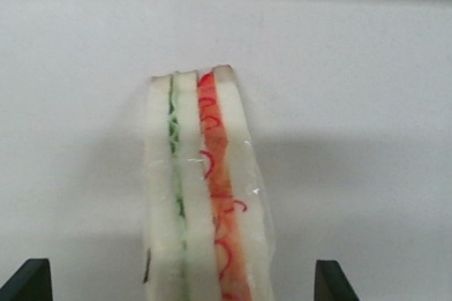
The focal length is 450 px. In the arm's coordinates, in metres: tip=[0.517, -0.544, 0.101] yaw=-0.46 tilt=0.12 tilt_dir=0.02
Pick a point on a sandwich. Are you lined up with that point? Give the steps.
Sandwich: pixel (206, 227)
Spot straight below the gripper: (185, 258)
Gap right in the picture ≈ 0.009 m
Gap up in the picture ≈ 0.009 m
Picture right, in the arm's axes = (cos(yaw), sin(yaw)) = (cos(-0.46), sin(-0.46)) = (0.896, -0.444)
Picture up, in the arm's axes = (-sin(yaw), cos(yaw)) = (0.444, 0.896)
Move = gap right * picture right + gap up * picture up = 0.009 * (0.896, -0.444) + 0.009 * (0.444, 0.896) = (0.012, 0.004) m
New position = tip + move = (0.517, -0.544) + (0.012, 0.004) = (0.529, -0.540) m
Length of the move = sqrt(0.012^2 + 0.004^2) = 0.013 m
Lined up (within 0.02 m)? 0.013 < 0.02, so yes
